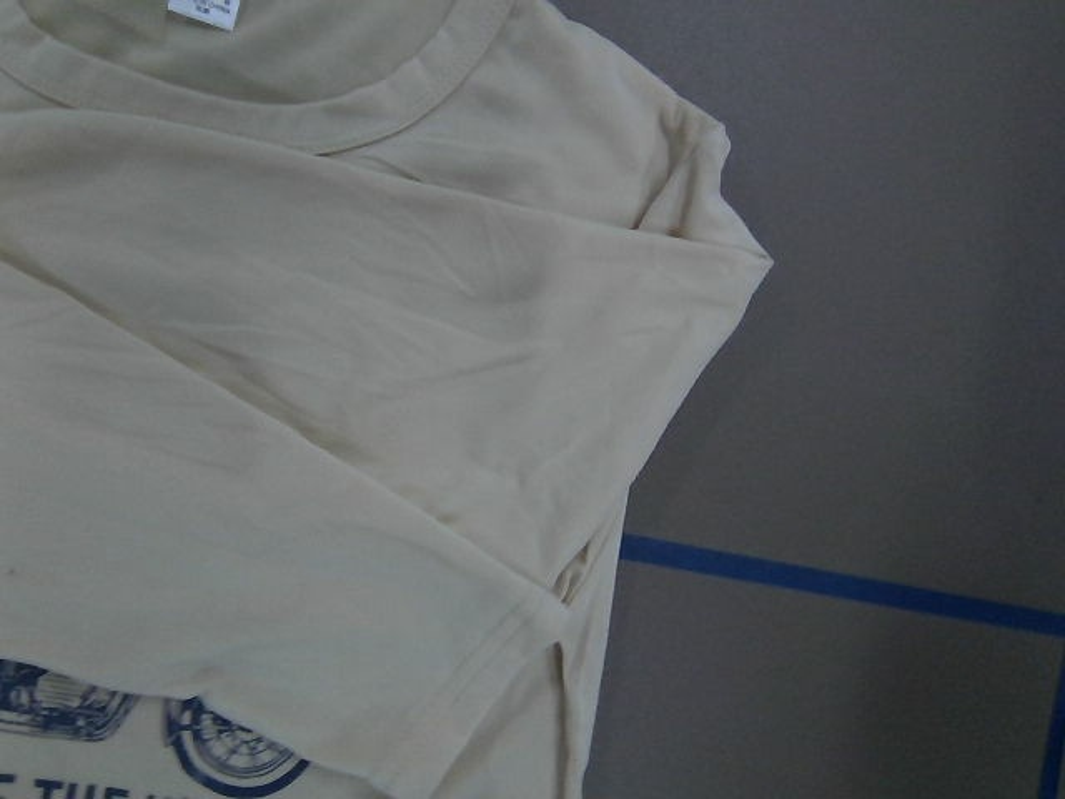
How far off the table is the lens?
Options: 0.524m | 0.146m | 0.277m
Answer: 0.277m
